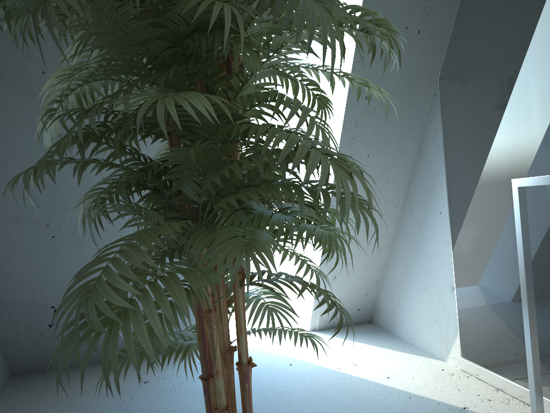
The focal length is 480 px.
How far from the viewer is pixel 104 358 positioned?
2.22ft

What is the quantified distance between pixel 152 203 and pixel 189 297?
1.25 ft

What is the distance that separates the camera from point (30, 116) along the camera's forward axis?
1.90 metres

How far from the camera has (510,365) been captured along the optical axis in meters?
1.90

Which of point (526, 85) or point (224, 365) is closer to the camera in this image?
point (224, 365)

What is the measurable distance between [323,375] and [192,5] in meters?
1.96

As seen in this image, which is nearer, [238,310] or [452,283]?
[238,310]

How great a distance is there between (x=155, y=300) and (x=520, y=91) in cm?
149

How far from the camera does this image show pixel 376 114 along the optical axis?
89.4 inches

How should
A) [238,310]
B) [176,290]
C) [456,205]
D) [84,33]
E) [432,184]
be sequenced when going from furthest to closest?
[432,184]
[456,205]
[238,310]
[84,33]
[176,290]

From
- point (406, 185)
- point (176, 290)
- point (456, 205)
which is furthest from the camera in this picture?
point (406, 185)

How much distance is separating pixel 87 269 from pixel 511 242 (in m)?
1.63

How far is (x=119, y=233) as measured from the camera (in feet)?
7.63

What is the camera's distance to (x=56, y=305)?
2501 mm

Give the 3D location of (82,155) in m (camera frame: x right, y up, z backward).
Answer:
(-0.42, 0.11, -1.05)

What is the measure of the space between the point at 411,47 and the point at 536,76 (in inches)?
23.7

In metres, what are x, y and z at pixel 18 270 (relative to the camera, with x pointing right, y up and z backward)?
(-1.25, -0.31, -2.32)

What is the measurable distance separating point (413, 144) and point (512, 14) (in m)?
0.80

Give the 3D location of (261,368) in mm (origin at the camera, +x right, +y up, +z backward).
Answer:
(-72, -845, -2493)

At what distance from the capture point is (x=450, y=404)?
1.88m

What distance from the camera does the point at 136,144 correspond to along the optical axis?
1.34 m

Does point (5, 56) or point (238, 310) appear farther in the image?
point (5, 56)

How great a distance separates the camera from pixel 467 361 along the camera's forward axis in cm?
218
